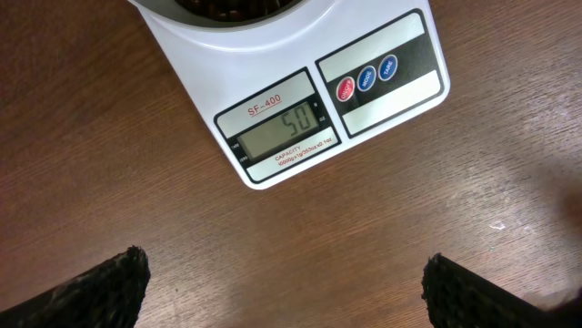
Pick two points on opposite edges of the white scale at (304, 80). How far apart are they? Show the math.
True size ~ 16.5 cm
Opposite edges: (189, 94), (446, 94)
Apparent size = 446 - 189 = 257 px
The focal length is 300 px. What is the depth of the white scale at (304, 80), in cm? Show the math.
Distance = focal length * true size / apparent size = 300 * 16.5 / 257 = 19.3 cm
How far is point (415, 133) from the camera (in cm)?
21.4
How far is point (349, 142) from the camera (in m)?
0.201
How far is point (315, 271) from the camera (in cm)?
24.6
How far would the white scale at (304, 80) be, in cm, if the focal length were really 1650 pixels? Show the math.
Distance = focal length * true size / apparent size = 1650 * 16.5 / 257 = 105.9 cm
